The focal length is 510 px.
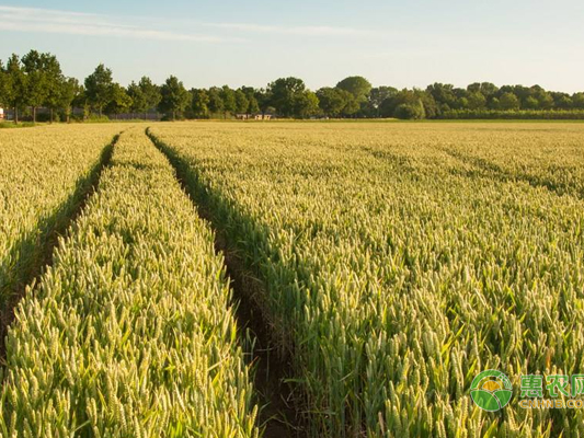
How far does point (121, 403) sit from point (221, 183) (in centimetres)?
641

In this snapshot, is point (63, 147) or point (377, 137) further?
point (377, 137)

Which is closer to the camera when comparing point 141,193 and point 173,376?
point 173,376

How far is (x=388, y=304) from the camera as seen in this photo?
8.29ft

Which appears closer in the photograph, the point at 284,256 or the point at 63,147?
the point at 284,256

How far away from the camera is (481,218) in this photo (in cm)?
499

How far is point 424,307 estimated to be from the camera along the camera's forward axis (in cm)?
234

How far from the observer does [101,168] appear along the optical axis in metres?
13.0

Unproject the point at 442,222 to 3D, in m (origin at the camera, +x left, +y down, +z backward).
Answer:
(-1.38, 0.04, -4.63)

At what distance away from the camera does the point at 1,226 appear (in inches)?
175

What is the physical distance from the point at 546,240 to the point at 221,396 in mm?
3114

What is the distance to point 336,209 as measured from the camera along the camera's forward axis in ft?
17.8

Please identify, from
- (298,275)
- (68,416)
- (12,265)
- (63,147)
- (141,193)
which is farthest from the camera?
(63,147)

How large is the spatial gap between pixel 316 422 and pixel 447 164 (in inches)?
397

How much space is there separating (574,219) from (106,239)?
14.5 feet

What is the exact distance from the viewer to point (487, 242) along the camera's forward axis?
3827 mm

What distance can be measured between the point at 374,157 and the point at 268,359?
11470 mm

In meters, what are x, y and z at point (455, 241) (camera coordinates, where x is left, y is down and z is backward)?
(-1.24, 0.17, -3.81)

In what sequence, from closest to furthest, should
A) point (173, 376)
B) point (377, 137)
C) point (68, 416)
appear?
point (68, 416) < point (173, 376) < point (377, 137)

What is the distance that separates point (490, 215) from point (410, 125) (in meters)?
60.7

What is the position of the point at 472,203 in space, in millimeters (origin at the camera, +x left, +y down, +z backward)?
(-2269, -199, -6295)

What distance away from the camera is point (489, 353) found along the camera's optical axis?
195 centimetres

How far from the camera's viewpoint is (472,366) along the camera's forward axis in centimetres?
184
